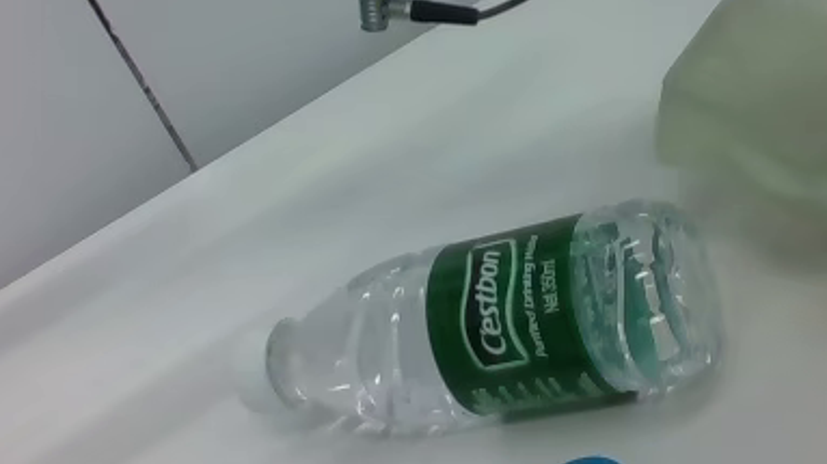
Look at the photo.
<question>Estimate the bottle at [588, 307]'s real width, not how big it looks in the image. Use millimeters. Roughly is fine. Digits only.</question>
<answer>58</answer>
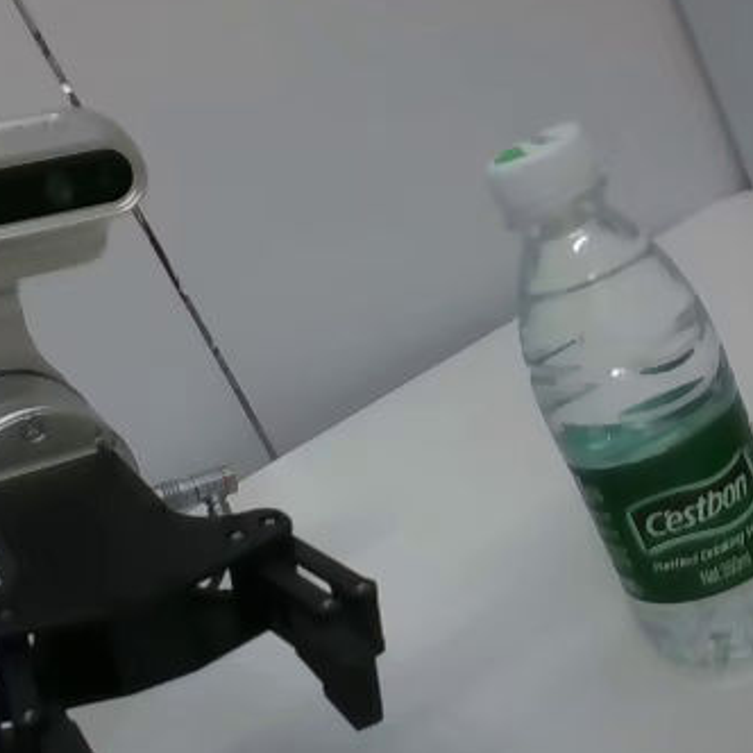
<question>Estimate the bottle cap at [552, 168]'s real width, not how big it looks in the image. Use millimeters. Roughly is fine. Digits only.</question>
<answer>31</answer>
